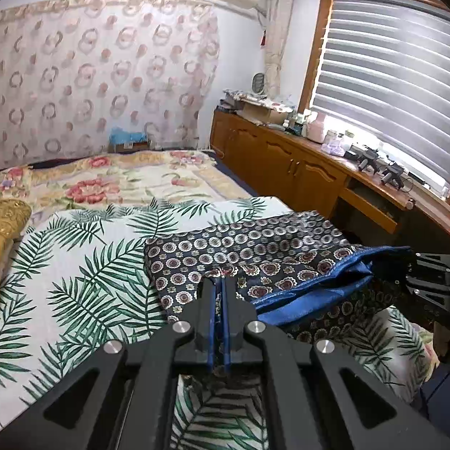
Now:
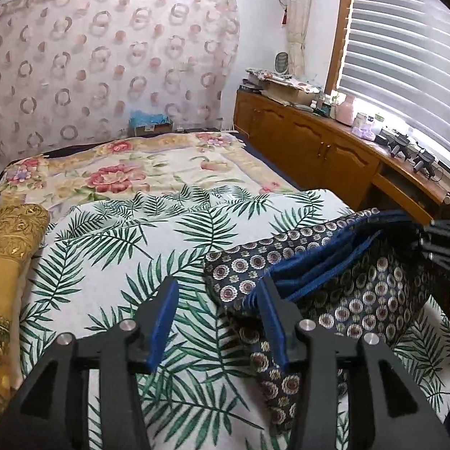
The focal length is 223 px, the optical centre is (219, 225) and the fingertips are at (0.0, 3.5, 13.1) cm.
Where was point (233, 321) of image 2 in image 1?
[160, 292]
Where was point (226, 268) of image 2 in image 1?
[158, 249]
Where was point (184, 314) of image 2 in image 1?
[123, 284]
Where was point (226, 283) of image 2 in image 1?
[156, 260]
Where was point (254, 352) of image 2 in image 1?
[170, 315]
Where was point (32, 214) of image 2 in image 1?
[18, 207]
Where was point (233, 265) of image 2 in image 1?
[164, 247]
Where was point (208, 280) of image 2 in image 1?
[145, 259]
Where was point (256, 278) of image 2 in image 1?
[181, 257]
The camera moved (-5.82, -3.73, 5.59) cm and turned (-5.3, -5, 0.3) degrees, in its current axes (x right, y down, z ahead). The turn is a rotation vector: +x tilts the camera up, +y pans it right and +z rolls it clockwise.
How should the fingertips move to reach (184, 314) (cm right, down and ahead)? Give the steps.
In image 1: (123, 284)
Lens distortion: significant, but it mostly cancels in the depth
With the camera's turn undone = (123, 284) rotated by (5.3, 5, -0.3) degrees = (147, 261)
Parallax in y = 261 - 314 = -53 px
Pixels from centre = 261 - 225 = 36 px
Depth = (focal length · move down - pixels from centre · move ahead) / parallax = (223 · (-3.73) - 36 · 5.59) / (-53) = (-831.79 - 201.24) / (-53) = -1033.03 / (-53) = 19.5 cm
Right of the camera ≈ -3.3 cm
Down from the camera ≈ 8.3 cm
From the fingertips = (right, down, depth) - fingertips = (-3.3, 8.3, 19.5) - (0.0, 3.5, 13.1) = (-3.3, 4.8, 6.4) cm
Between the fingers? no
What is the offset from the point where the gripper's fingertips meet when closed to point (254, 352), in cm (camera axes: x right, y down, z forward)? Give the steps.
In image 1: (170, 315)
Lens distortion: too large to triangulate
Depth by eye ≈ 16.3 cm
Right of the camera ≈ 3.0 cm
Down from the camera ≈ 10.6 cm
From the fingertips = (right, down, depth) - fingertips = (3.0, 10.6, 16.3) - (0.0, 3.5, 13.1) = (3.0, 7.1, 3.2) cm
Between the fingers? no
